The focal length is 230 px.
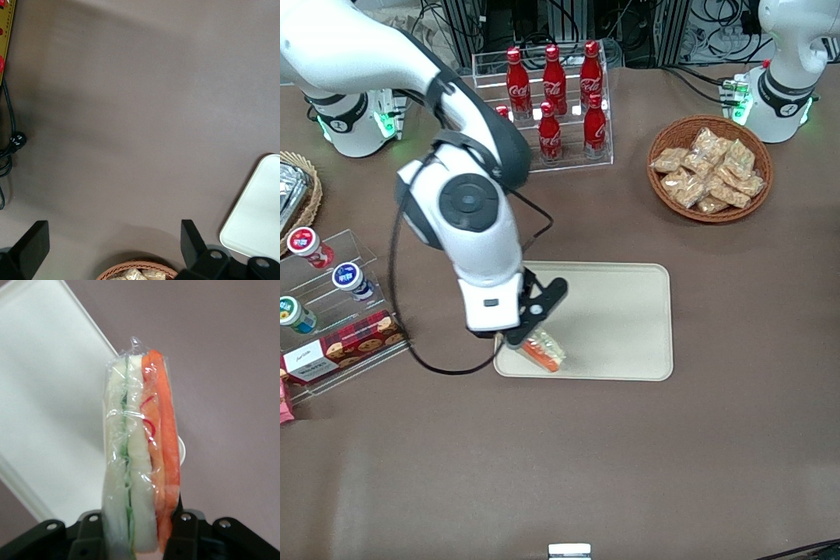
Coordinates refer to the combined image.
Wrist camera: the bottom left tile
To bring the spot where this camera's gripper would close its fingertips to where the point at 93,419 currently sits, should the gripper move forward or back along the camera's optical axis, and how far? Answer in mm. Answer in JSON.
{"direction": "forward", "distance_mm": 219}

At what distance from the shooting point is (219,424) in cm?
37.6

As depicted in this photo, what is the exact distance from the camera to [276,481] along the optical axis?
385mm

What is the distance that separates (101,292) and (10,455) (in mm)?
299

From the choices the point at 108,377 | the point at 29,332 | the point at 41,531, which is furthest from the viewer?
the point at 29,332

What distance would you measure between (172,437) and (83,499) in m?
0.311

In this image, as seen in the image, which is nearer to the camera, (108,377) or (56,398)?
(108,377)

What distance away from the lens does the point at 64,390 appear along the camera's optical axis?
371 millimetres

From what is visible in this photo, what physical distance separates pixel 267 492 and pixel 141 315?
14.90 inches

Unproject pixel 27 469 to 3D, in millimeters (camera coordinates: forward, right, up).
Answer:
(381, -182, -80)

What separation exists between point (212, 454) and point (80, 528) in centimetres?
31.7

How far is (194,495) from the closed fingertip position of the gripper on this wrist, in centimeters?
26.2

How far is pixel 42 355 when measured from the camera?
367mm

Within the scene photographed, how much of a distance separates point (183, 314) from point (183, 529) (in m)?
0.349

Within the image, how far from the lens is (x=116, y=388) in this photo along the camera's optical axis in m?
0.135

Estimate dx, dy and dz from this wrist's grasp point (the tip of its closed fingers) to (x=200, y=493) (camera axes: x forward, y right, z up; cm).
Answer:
(23.2, 10.1, -7.6)

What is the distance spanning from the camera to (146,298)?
36.0cm

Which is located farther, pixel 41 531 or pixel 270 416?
pixel 270 416

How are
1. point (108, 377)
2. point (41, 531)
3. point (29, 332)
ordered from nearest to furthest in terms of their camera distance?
point (41, 531)
point (108, 377)
point (29, 332)

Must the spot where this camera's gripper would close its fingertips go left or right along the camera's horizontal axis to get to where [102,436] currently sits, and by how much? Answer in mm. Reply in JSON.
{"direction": "left", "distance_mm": 65}

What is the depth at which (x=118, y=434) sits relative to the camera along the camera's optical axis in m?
0.124

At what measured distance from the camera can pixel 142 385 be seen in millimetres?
133

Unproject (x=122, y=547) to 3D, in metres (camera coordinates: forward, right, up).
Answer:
(0.106, -0.008, -0.060)

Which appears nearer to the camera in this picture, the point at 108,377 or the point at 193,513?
the point at 193,513

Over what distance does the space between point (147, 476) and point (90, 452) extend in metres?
0.279

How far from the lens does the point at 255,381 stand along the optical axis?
370 millimetres

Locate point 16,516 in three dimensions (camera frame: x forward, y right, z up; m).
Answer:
(0.391, -0.204, -0.160)
